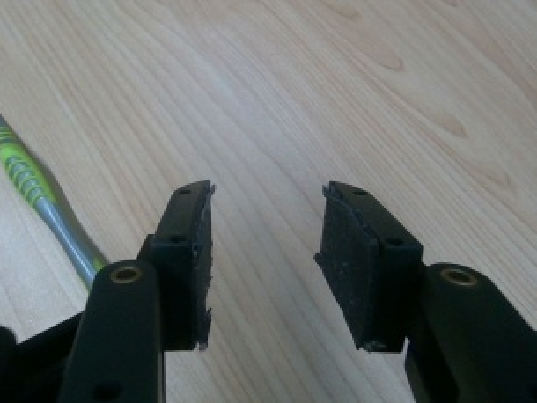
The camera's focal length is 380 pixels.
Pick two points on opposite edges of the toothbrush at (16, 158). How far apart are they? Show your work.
True size ≈ 1.2 cm
Edges: (4, 167), (27, 151)
Apparent size = √((27 - 4)² + (167 - 151)²) = 28 px
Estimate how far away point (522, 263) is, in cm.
18.7
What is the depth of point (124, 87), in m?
0.201
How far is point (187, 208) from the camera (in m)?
0.089
